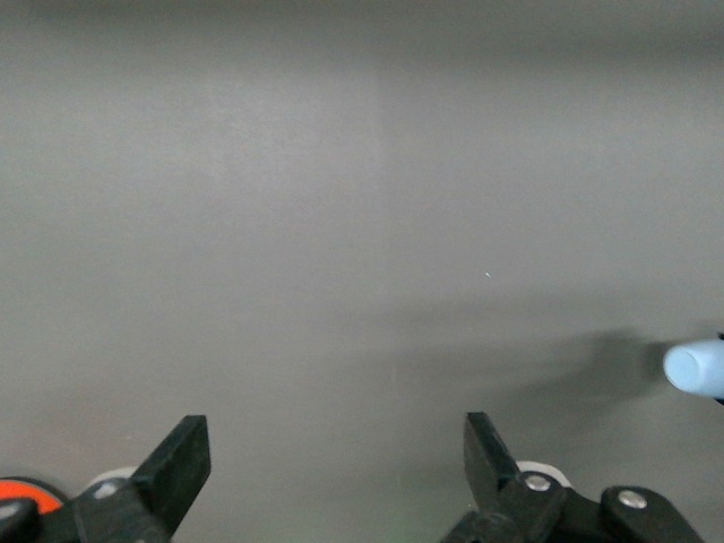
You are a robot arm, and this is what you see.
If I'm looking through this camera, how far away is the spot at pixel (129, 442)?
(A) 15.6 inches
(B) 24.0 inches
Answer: (B) 24.0 inches
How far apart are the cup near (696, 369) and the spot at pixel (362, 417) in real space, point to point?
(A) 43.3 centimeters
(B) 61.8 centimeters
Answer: (A) 43.3 centimeters
